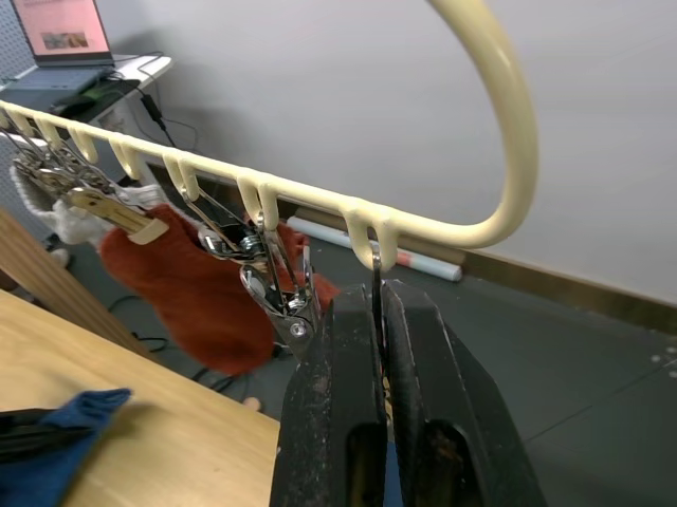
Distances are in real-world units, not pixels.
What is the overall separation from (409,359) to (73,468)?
0.405 metres

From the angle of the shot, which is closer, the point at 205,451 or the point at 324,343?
the point at 324,343

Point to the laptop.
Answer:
[63,36]

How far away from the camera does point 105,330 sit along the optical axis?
2.089 ft

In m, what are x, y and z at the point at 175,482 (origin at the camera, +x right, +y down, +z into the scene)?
(-0.138, 0.195, 0.346)

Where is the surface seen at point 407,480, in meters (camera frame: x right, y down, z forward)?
(0.011, 0.036, 0.064)

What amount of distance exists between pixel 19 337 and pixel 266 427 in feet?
1.079

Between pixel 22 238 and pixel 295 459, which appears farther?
pixel 22 238

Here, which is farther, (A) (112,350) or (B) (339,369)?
(A) (112,350)

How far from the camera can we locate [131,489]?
13.60 inches

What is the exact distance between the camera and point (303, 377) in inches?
2.69

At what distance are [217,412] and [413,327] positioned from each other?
0.356 meters

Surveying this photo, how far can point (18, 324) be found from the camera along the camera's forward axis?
0.488 m

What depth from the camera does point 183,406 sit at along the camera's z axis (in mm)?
388

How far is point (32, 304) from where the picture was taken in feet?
1.722

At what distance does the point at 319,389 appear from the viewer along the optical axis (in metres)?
0.065

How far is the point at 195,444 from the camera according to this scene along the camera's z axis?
0.364 meters

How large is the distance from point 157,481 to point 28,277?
359 millimetres
